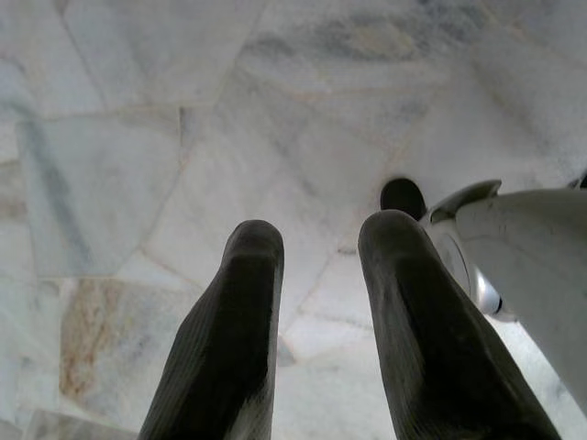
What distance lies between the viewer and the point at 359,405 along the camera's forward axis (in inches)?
26.82

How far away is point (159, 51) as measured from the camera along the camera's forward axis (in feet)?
2.177

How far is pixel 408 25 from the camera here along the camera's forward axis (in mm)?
596

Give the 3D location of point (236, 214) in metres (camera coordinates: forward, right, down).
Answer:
(0.673, -0.108, -0.009)

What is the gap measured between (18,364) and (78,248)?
315mm

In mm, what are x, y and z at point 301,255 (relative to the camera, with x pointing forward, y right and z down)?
(661, 10, 64)

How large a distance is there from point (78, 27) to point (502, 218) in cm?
79.1

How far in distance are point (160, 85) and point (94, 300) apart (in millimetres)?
444

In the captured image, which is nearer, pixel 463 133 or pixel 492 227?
pixel 492 227

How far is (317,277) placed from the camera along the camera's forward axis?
0.660 m

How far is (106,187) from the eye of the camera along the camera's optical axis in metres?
0.711

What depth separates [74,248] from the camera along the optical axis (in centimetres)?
74.2

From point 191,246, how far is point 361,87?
0.413 m

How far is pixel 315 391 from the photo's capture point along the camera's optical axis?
0.689 meters

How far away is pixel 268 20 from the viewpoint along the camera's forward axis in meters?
0.628

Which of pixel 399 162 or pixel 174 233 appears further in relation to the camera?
pixel 174 233

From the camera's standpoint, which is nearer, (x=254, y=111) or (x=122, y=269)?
(x=254, y=111)

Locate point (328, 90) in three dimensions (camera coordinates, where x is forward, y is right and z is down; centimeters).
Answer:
(62.4, 5.5, -21.5)

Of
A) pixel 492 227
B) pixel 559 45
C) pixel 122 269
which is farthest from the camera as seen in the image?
pixel 122 269

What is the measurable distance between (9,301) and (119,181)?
1.244 ft

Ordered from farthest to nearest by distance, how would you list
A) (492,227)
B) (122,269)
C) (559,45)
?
1. (122,269)
2. (559,45)
3. (492,227)

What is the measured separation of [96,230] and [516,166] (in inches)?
30.05

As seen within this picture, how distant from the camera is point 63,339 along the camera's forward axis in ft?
2.547
